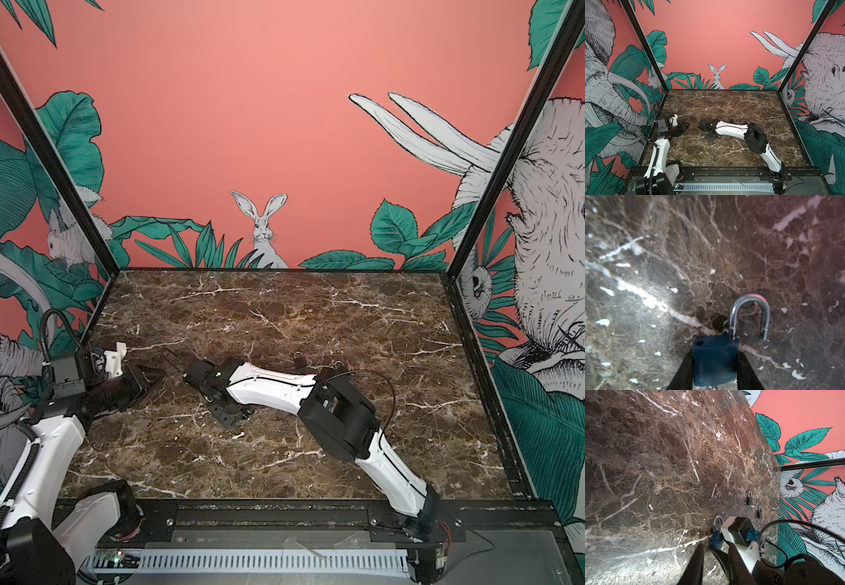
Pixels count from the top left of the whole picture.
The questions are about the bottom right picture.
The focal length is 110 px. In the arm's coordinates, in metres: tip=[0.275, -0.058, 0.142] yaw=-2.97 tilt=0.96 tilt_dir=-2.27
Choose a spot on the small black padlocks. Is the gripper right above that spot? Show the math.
Small black padlocks: pixel (749, 499)
Spot straight below the gripper: (653, 524)
Gap right in the picture ≈ 0.332 m
Gap up in the picture ≈ 0.030 m
Picture right, in the arm's axes = (cos(yaw), sin(yaw)) = (cos(-2.97), sin(-2.97)) = (-0.985, -0.171)
Picture up, in the arm's axes = (-sin(yaw), cos(yaw)) = (0.171, -0.985)
Move = gap right × picture right + gap up × picture up = 0.332 × (-0.985, -0.171) + 0.030 × (0.171, -0.985) = (-0.322, -0.086) m
Goal = tip + move = (0.275, -0.058) + (-0.322, -0.086) = (-0.047, -0.144) m
Distance to move = √((-0.322)² + (-0.086)²) = 0.333 m
Lined up (within 0.02 m)? 0.333 ≥ 0.02, so no
